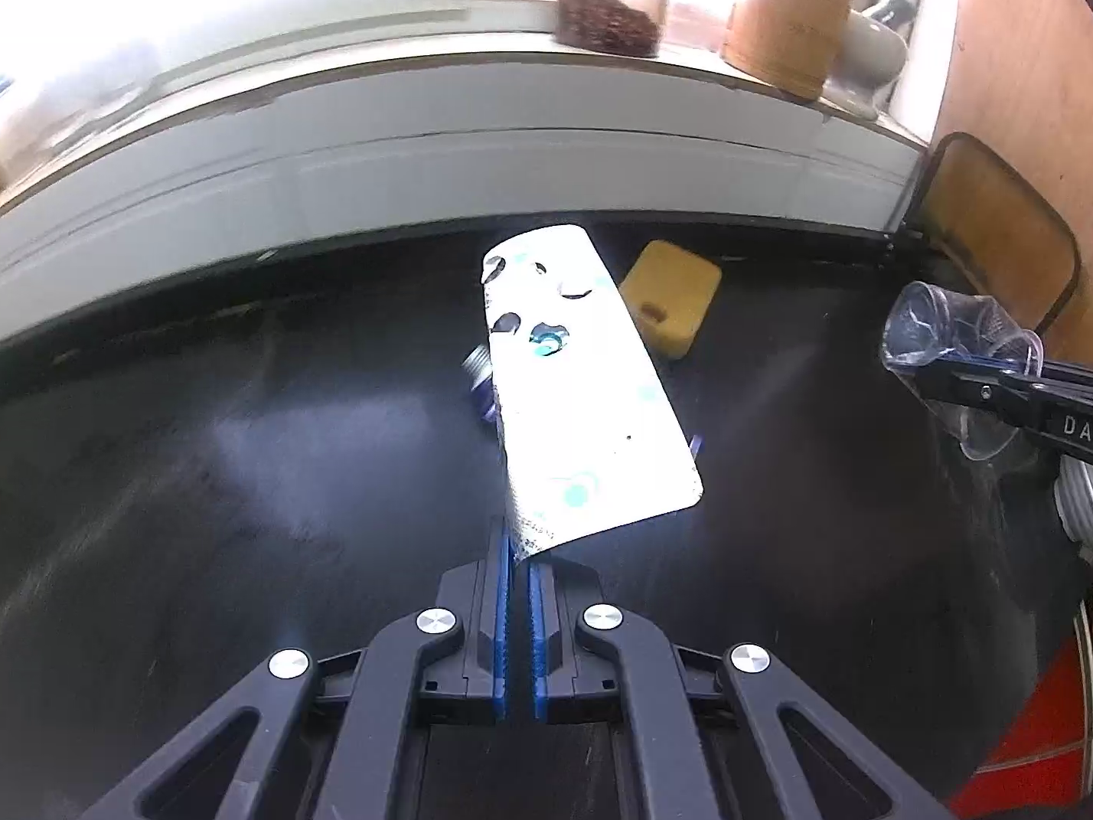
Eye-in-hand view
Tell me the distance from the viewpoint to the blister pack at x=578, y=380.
12.1 centimetres.
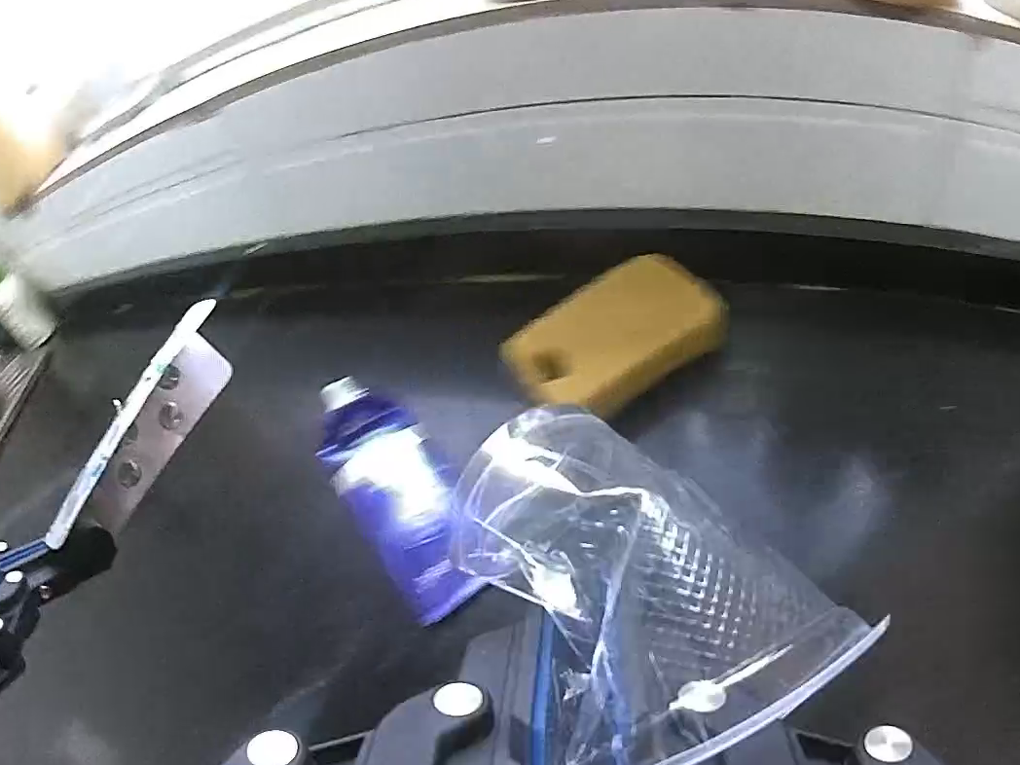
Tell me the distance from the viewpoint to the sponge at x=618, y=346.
29.5 centimetres.
